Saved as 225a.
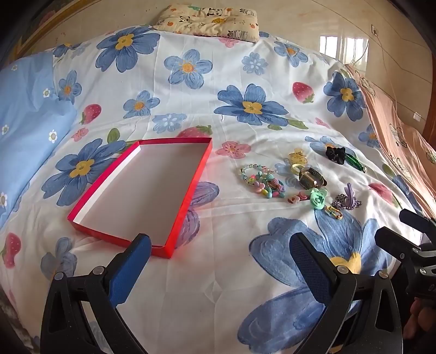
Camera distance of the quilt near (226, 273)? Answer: 16.1 cm
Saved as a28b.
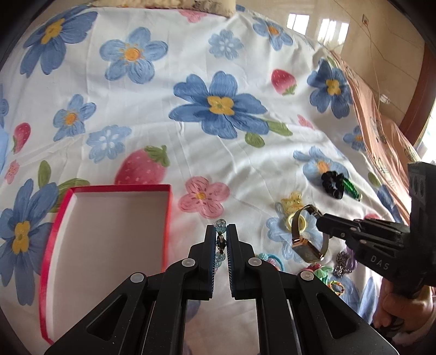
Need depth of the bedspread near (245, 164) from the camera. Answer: 32.0 cm
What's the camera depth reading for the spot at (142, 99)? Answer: 36.9 cm
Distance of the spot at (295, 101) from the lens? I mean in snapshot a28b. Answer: 54.1 cm
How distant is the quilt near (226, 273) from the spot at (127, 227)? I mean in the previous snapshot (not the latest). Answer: 16.5 cm
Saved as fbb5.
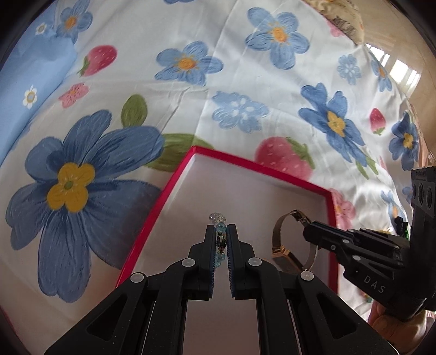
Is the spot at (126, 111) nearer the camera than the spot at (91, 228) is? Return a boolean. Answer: false
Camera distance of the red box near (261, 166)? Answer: 22.1 cm
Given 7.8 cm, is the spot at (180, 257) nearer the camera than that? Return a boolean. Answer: false
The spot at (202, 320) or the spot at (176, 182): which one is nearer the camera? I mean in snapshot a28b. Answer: the spot at (202, 320)
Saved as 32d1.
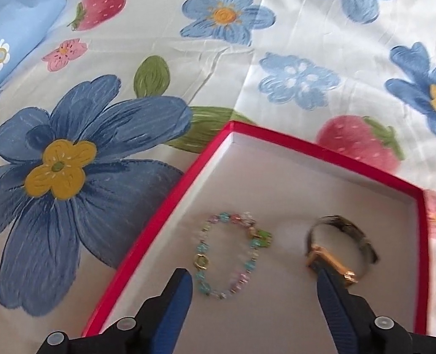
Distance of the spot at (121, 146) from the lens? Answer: 24.6 cm
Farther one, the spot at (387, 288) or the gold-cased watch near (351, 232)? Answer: the gold-cased watch near (351, 232)
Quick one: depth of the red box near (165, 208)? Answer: 19.2 cm
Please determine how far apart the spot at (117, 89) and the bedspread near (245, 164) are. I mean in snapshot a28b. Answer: 38.1 cm
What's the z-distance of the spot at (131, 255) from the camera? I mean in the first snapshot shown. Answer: 7.8 cm
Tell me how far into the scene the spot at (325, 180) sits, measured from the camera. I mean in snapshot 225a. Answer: 29.9 cm
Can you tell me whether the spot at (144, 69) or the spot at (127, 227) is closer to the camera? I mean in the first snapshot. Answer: the spot at (127, 227)
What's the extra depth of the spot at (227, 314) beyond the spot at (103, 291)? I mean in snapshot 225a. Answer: 8.1 cm
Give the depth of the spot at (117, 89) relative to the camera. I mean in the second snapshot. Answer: 32.3 cm
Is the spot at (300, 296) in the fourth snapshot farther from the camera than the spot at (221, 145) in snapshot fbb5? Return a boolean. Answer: false
